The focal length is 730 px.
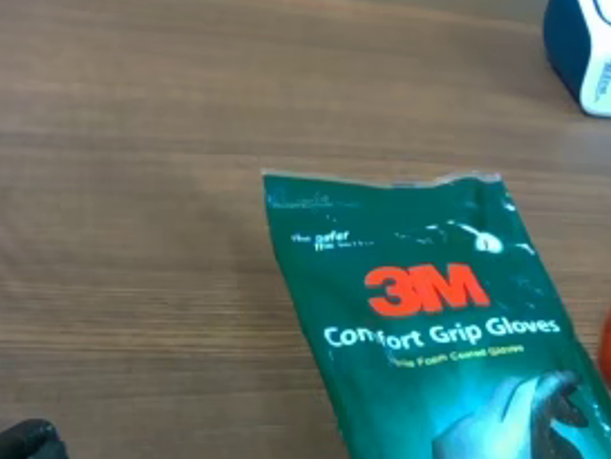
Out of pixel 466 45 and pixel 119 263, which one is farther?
pixel 466 45

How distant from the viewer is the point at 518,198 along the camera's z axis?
0.430 m

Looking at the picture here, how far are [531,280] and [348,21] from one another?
0.308m

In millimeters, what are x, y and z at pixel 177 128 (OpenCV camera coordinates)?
(-72, -59, 434)

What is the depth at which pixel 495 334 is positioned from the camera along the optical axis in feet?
1.043

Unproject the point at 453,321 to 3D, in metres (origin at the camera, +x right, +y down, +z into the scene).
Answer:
(0.066, 0.041, 0.320)

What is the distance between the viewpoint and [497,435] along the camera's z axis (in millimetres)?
276

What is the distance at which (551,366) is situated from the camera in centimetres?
30.8

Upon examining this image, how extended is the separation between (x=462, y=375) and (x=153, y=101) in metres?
0.258

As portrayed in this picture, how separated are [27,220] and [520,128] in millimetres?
312

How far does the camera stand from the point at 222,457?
281mm

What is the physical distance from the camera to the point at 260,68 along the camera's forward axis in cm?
50.2

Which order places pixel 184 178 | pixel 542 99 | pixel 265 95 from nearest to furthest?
pixel 184 178, pixel 265 95, pixel 542 99

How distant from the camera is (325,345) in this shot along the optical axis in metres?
0.298

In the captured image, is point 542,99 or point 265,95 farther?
point 542,99

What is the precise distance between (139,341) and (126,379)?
1.9 cm

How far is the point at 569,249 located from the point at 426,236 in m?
0.098

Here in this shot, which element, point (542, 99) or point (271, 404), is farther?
point (542, 99)

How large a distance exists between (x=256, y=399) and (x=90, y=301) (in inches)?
3.39

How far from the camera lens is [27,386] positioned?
29.6cm

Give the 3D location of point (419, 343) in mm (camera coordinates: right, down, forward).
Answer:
(49, 49, 308)

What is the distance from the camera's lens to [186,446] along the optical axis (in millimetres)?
283

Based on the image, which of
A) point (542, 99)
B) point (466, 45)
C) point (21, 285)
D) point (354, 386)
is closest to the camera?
point (354, 386)
